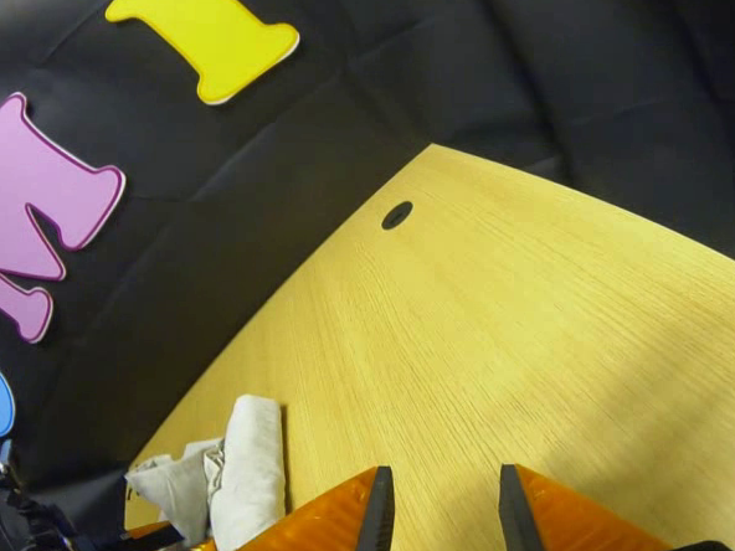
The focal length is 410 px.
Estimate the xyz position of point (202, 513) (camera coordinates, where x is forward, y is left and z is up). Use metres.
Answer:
(0.352, 0.205, -0.297)

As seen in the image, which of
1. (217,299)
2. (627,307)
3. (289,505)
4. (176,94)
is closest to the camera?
(627,307)

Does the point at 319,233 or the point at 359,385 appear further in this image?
the point at 319,233

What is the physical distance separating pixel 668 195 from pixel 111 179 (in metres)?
0.898

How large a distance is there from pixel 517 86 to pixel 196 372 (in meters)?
0.841

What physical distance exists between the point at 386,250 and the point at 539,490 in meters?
0.446

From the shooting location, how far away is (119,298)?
571mm

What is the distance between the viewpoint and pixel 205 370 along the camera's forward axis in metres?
0.718

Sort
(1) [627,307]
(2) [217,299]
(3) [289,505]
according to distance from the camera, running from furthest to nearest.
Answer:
(2) [217,299] → (3) [289,505] → (1) [627,307]

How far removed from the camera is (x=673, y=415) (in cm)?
16.1

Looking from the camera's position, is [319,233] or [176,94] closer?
[176,94]

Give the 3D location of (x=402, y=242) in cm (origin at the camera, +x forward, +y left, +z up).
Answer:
(52.0, -4.6, 4.9)

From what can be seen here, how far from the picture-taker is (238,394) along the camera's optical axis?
582mm

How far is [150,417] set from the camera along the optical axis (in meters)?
0.698

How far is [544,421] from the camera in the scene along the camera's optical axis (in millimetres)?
229

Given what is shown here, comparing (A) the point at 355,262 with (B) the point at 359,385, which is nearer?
(B) the point at 359,385

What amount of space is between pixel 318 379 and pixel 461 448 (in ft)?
0.773

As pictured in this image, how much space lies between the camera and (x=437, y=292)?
409mm

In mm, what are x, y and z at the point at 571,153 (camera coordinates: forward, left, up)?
(644, -371, 270)

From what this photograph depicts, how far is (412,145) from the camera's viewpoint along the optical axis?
0.714 metres

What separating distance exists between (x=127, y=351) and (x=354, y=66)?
2.227 ft

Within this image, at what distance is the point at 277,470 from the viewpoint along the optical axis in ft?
1.230

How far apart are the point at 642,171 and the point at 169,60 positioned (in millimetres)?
788
